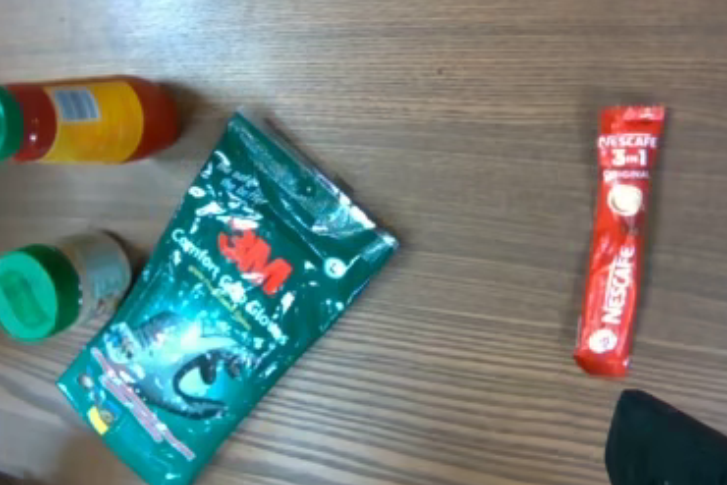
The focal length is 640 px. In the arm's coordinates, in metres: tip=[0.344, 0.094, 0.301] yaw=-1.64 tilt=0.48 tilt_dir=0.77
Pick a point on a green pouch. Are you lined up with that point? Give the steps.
Green pouch: at (274, 250)
Spot straight below the gripper: (492, 191)
Offset right in the image ≈ -0.139 m
Offset up in the image ≈ -0.047 m
Image right, in the arm's axes = (cos(yaw), sin(yaw)) = (cos(-1.64), sin(-1.64)) = (-0.069, -0.998)
Image up, in the arm's axes = (-sin(yaw), cos(yaw)) = (0.998, -0.069)
Move = offset right × image right + offset up × image up = -0.139 × (-0.069, -0.998) + (-0.047) × (0.998, -0.069) = (-0.037, 0.142) m
New position = tip + move = (0.344, 0.094) + (-0.037, 0.142) = (0.307, 0.236) m
Length of the move = √((-0.037)² + 0.142²) = 0.147 m
Lined up (within 0.02 m)? 0.147 ≥ 0.02, so no
